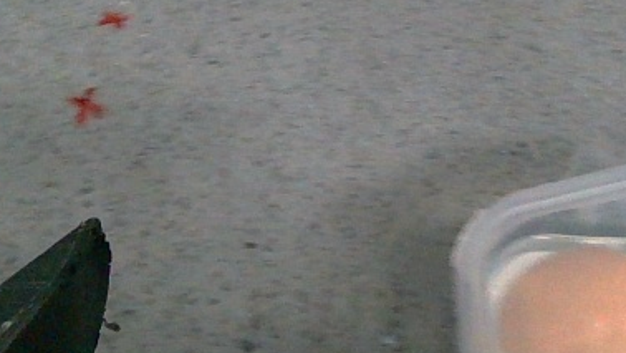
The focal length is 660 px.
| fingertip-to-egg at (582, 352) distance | 76 mm |
